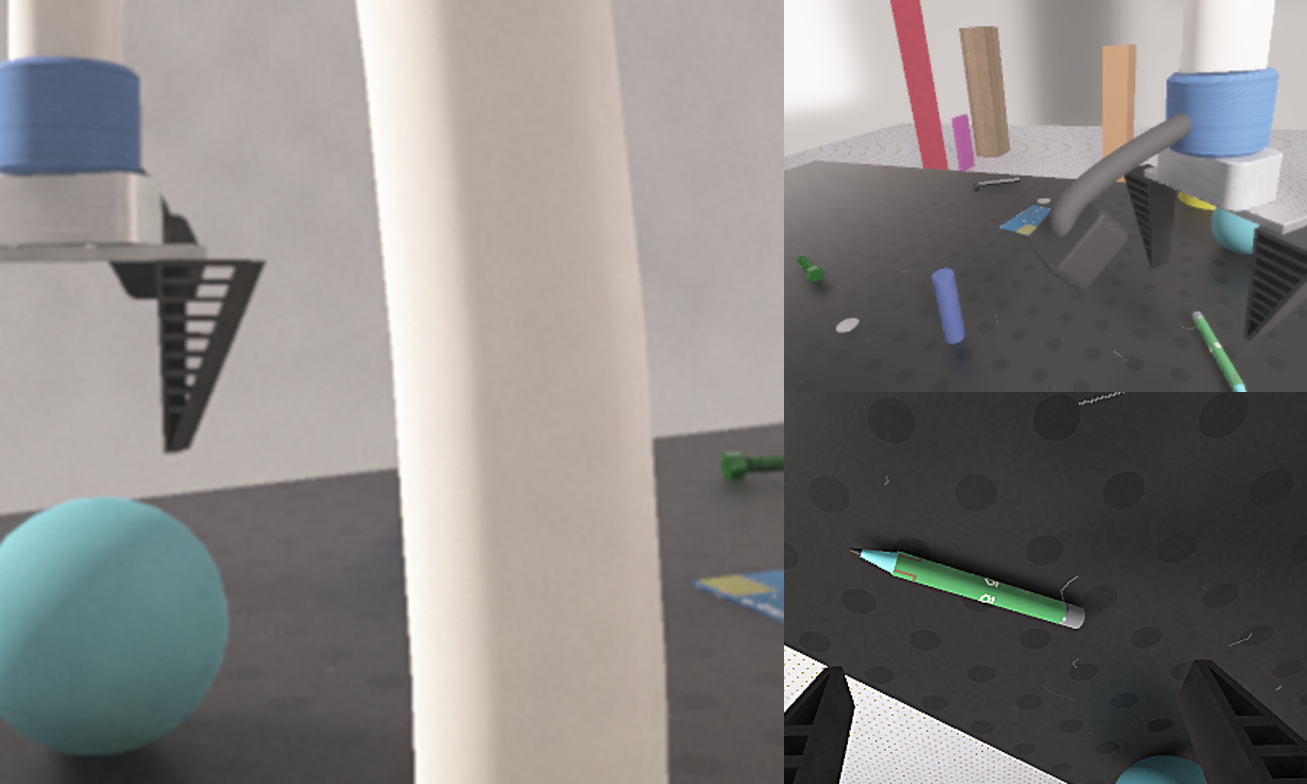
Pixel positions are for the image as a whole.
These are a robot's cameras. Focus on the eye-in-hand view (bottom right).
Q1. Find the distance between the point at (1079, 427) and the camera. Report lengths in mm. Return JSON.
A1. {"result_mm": 131}

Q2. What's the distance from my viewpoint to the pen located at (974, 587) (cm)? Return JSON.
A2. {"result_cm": 15.7}

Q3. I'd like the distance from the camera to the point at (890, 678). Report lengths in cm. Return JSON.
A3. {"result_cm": 20.0}

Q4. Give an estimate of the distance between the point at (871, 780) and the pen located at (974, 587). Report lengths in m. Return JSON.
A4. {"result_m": 2.183}

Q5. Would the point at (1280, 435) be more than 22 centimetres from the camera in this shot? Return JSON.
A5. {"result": false}

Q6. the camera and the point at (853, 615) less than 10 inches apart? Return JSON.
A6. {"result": true}

